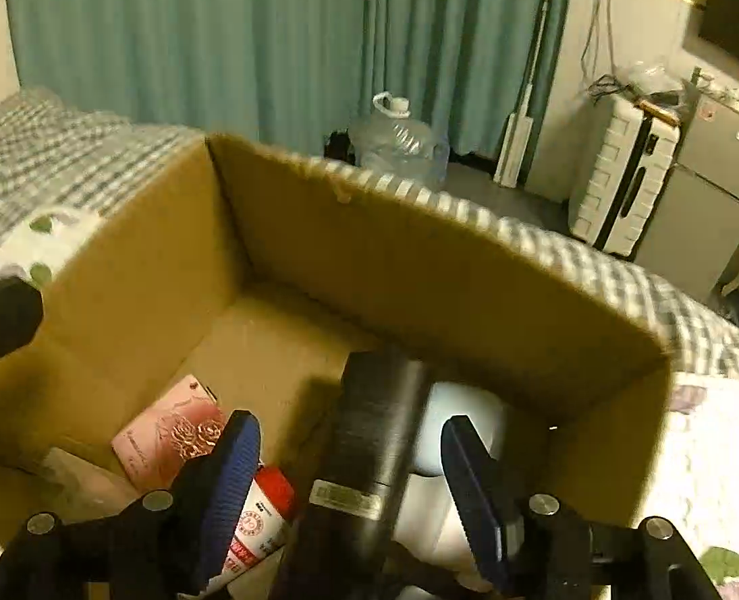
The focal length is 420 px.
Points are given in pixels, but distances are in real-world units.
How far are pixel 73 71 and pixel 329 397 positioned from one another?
106.6 centimetres

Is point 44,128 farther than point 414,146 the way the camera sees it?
No

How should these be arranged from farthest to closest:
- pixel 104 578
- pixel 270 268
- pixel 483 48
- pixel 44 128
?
pixel 483 48 > pixel 44 128 > pixel 270 268 > pixel 104 578

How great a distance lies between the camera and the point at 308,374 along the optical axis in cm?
22.6

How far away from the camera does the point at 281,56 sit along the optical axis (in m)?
1.350

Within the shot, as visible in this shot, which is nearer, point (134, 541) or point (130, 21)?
point (134, 541)

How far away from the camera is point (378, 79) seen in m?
1.904

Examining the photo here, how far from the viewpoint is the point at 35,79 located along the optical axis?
62.8cm

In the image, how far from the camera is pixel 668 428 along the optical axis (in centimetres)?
20.6

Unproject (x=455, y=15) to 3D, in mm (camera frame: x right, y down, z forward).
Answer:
(409, -1307, 1555)

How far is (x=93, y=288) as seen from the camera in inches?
5.84

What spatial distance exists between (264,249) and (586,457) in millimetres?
194

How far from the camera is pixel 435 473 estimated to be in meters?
0.176

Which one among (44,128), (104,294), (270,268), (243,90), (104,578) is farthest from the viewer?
(243,90)

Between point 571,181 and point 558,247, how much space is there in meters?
1.732

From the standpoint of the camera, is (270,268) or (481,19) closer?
(270,268)

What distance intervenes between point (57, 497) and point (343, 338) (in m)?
0.175

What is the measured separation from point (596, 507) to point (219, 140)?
0.701 ft

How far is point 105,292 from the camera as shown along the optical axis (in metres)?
0.156

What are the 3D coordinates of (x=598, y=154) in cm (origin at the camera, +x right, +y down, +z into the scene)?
(81.1, -51.8, 124.5)

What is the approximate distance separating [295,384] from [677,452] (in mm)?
240

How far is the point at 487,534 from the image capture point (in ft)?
0.244

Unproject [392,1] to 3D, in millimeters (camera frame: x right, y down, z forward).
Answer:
(126, -1432, 1615)
